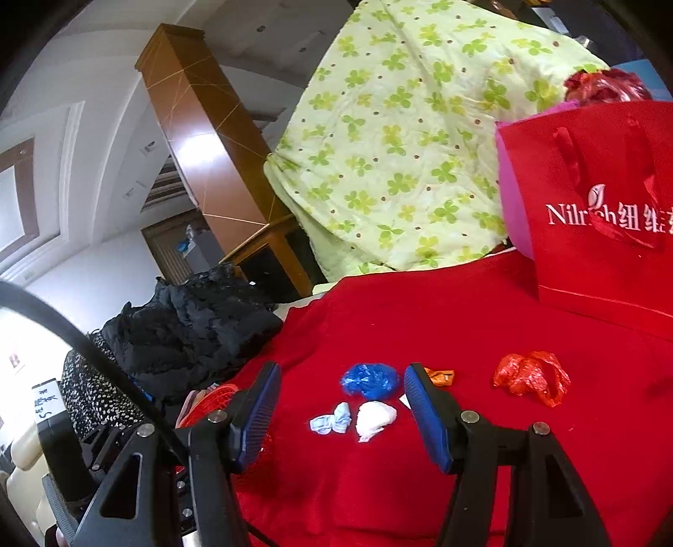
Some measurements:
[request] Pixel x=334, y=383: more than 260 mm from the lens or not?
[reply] Yes.
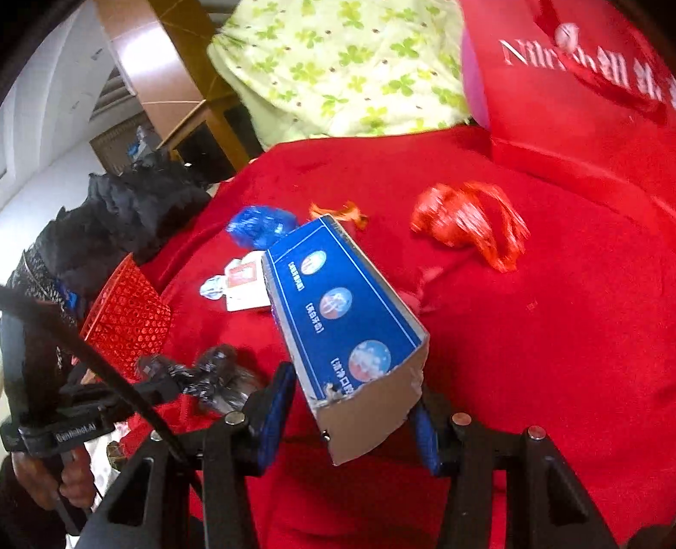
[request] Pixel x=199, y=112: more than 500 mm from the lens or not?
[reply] Yes.
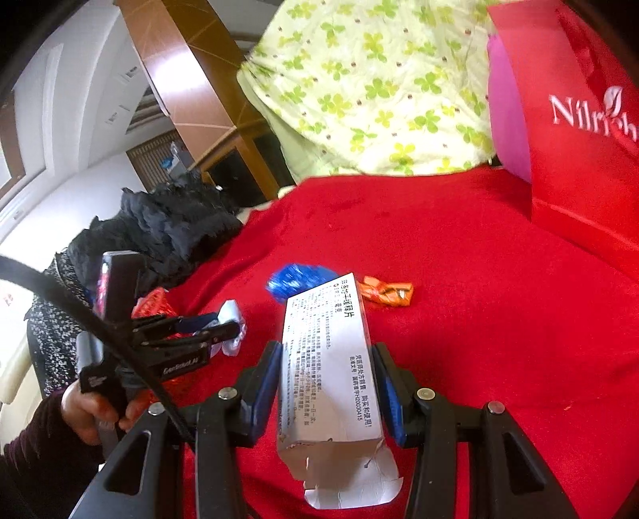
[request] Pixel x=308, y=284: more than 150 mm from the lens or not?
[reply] Yes.
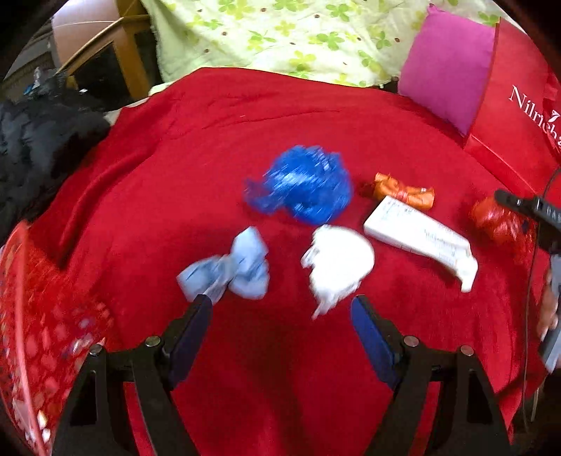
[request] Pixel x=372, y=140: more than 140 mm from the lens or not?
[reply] Yes.
